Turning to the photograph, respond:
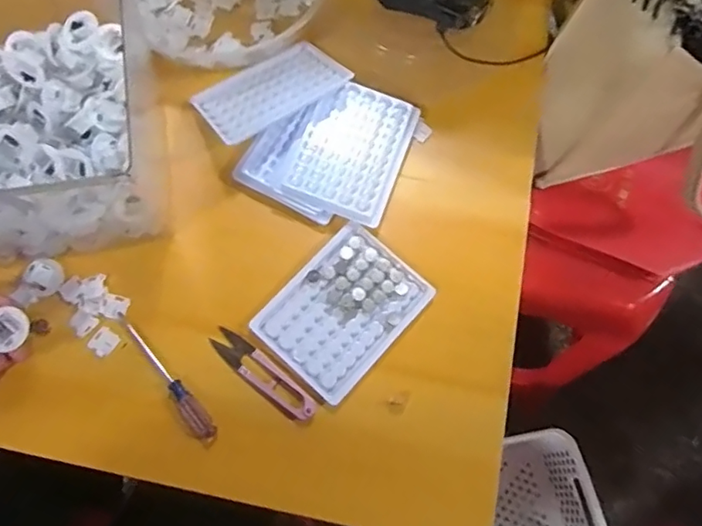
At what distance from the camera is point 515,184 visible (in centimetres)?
50.4

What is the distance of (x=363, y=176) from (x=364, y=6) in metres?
0.21

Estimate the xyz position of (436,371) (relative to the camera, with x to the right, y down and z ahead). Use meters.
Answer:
(0.069, 0.087, 0.436)

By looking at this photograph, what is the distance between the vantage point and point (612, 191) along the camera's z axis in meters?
0.59

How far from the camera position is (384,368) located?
43.9 cm

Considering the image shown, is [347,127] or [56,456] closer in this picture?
[56,456]

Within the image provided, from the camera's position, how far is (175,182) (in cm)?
48.2

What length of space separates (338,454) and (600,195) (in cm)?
38.8

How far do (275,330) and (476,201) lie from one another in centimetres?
21.8

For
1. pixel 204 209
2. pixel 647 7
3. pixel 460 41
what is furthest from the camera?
pixel 460 41

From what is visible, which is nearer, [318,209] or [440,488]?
[440,488]

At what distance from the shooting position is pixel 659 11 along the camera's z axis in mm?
401

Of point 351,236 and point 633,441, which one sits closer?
point 351,236

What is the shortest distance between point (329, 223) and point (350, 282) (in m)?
0.06

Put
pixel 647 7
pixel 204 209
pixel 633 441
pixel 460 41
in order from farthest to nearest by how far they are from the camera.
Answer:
pixel 633 441 > pixel 460 41 > pixel 204 209 > pixel 647 7

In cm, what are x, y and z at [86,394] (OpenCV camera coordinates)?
(-21.1, 10.5, 42.5)

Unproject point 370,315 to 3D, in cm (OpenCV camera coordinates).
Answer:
(1.6, 4.4, 45.3)

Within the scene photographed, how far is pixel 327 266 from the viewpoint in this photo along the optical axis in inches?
18.23

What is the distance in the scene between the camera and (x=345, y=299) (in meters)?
0.46

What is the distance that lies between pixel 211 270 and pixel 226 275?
13 mm

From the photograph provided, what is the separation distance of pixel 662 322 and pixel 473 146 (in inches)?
22.90

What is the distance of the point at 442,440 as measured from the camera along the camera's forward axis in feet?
1.38

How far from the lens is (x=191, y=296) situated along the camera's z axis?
46.0 centimetres
